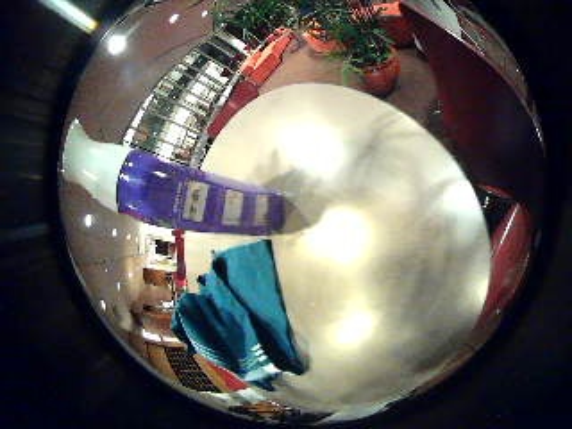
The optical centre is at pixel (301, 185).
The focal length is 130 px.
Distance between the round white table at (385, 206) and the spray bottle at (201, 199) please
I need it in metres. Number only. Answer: 0.118
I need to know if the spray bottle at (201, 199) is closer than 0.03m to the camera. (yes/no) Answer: No
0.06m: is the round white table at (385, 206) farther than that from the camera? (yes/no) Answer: Yes
